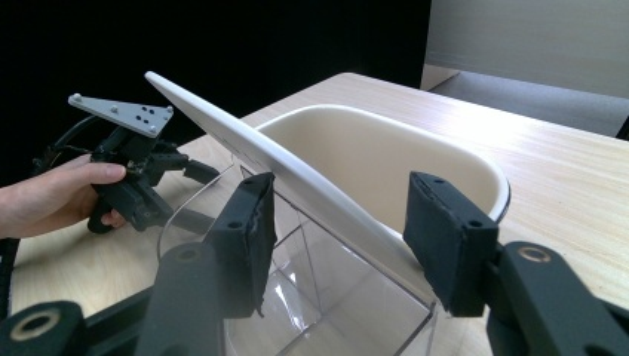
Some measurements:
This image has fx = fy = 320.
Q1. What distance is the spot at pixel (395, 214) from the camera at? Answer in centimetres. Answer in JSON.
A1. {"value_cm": 23.7}

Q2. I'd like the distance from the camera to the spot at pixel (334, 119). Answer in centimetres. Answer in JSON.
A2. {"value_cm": 23.9}

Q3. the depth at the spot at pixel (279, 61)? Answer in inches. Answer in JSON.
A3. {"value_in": 41.1}

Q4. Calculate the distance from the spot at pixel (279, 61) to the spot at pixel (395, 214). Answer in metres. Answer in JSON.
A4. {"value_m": 0.918}

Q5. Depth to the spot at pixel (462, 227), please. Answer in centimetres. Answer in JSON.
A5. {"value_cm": 7.2}

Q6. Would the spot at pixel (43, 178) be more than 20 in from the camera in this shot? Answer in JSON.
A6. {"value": false}

